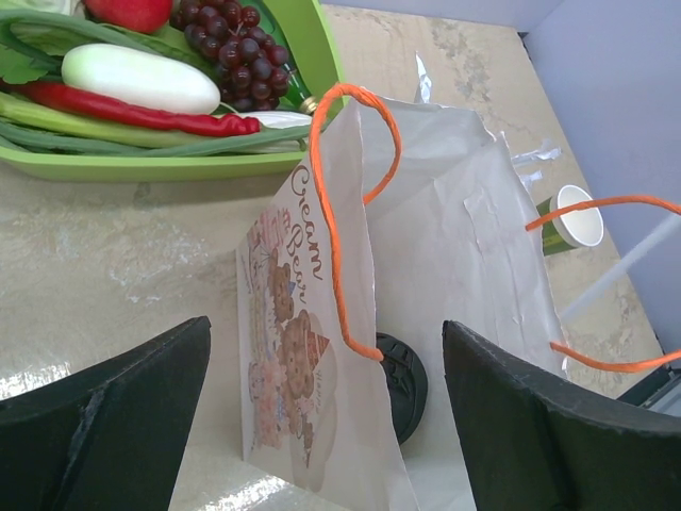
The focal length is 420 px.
Query: Tell me how far into the scene the spot at (71, 182) sits, measured from the camera. Report lengths in meters.
Result: 0.389
Query: depth from camera for the spot at (344, 23)
Report lengths in meters.
Result: 0.621
Query: Say which is more distant from the camera: the spot at (362, 328) or the spot at (45, 202).
Result: spot at (45, 202)
Query: Estimate the real-world distance between the spot at (344, 23) and the spot at (564, 482). Report lengths in meters.
Result: 0.679
Query: Which one is deeper in the image, the spot at (564, 482) or the spot at (374, 68)?
Result: spot at (374, 68)
